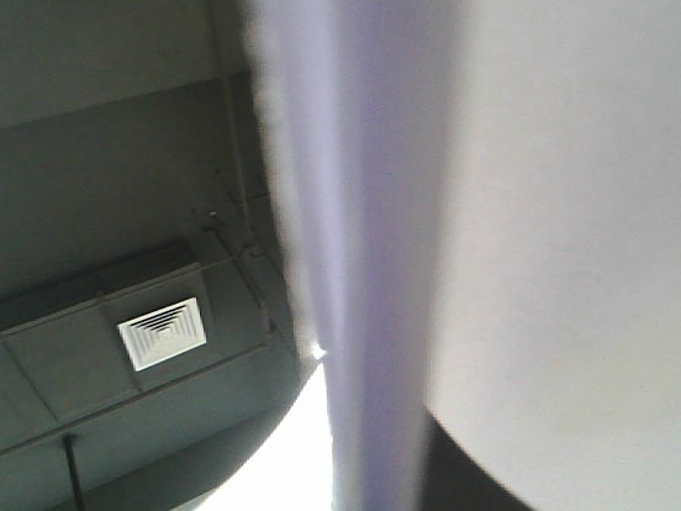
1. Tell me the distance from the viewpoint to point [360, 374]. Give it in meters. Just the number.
0.115
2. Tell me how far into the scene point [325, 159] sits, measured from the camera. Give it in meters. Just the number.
0.190
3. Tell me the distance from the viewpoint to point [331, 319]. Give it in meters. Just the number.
0.179
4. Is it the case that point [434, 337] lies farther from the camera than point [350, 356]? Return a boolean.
true
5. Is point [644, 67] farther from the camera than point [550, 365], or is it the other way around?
point [550, 365]
